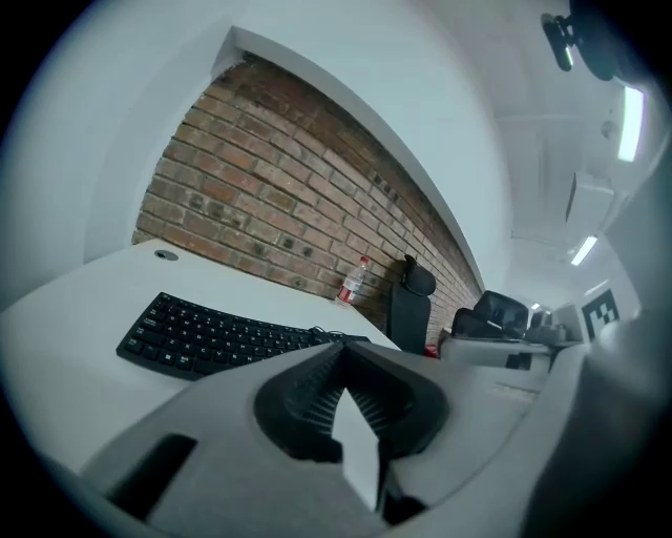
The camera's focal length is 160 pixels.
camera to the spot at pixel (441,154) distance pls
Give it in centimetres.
~60.9cm
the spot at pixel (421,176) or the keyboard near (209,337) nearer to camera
The keyboard near (209,337)
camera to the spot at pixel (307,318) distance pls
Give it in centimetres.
~45.9cm
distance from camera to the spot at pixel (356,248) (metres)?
~0.731m
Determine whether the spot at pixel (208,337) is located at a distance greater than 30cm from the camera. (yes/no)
No
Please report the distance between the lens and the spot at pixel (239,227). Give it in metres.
~0.481m
